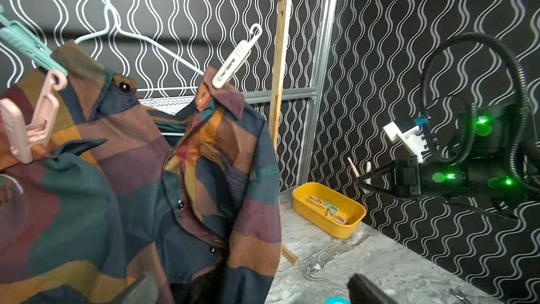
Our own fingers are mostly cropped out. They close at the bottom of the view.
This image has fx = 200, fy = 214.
* **horizontal and vertical fingertip correction for the pink peg at x=17, y=130:** 16.3 cm to the left and 4.9 cm up
* **the cream peg at x=234, y=60 relative offset (hand frame):** 2.1 cm to the left, 9.0 cm up and 19.6 cm forward
* **gripper lateral delta to the mint peg at x=26, y=48:** 24.3 cm to the left
